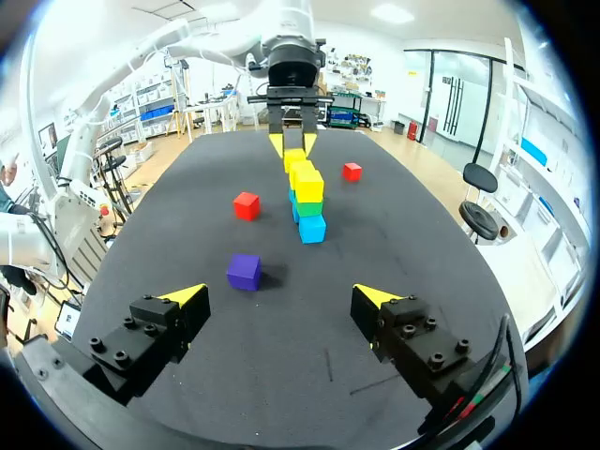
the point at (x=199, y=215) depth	31.5 cm
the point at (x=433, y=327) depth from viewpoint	5.1 cm
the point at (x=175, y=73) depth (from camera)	276.6 cm
